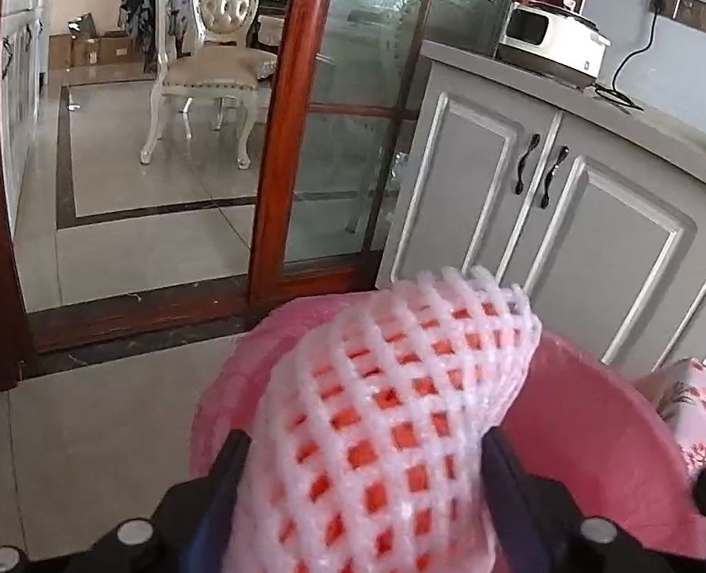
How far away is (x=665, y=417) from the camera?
0.371 m

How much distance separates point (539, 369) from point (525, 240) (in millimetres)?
675

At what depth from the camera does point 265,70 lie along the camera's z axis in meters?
2.397

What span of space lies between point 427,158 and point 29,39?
6.344ft

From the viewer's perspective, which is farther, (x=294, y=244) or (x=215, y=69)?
(x=215, y=69)

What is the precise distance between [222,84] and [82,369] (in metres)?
1.615

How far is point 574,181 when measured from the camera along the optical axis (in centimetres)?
78.6

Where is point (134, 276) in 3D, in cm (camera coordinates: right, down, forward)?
(-68.5, -4.1, 139.0)

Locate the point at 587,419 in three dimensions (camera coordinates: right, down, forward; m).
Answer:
(0.144, 0.080, 0.261)

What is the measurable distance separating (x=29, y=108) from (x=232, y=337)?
1990 millimetres

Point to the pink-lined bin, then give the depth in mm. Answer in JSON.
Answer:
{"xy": [625, 431], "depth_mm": 235}

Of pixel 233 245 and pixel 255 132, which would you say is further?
pixel 255 132

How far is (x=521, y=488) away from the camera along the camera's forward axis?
0.088 meters

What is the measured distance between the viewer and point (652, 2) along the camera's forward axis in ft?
3.241

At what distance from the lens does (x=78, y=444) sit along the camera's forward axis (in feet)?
2.793

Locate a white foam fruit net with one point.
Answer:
[377, 493]

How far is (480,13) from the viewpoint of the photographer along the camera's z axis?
4.061 ft

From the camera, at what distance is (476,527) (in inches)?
3.94

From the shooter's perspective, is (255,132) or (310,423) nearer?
(310,423)
